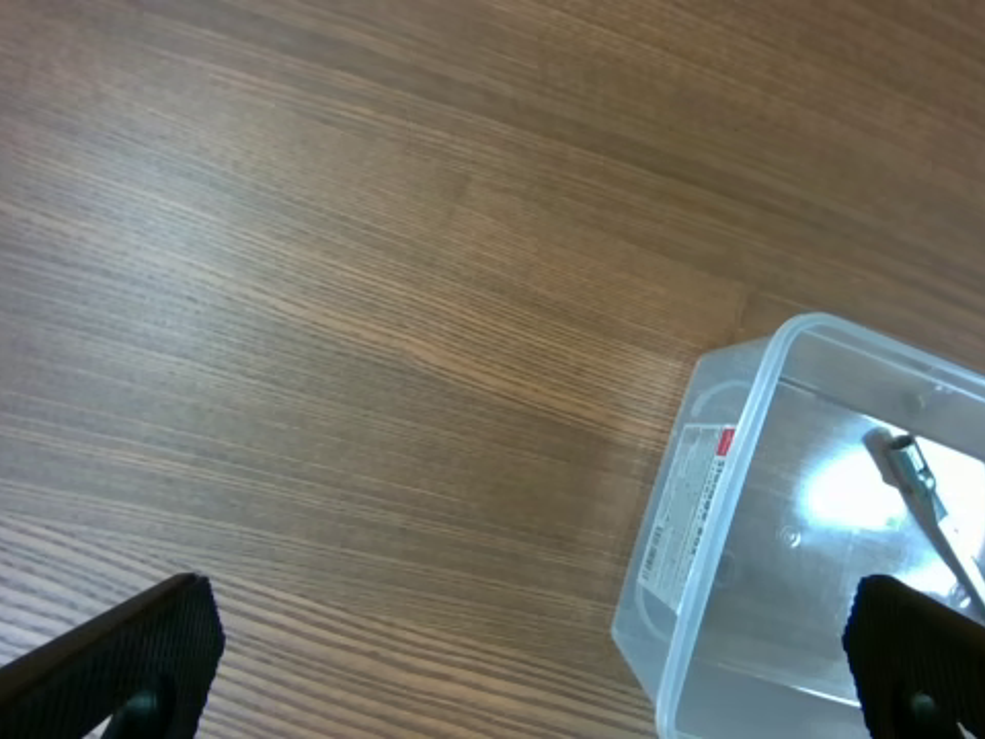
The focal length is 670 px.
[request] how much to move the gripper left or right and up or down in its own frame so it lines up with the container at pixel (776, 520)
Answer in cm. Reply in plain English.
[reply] To line the gripper up with the container at pixel (776, 520) in its own frame, it should move 13.2cm to the right and 16.3cm down.
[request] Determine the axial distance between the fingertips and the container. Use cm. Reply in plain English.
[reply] For the fingertips to be even with the container, the arm must advance 22.4cm.
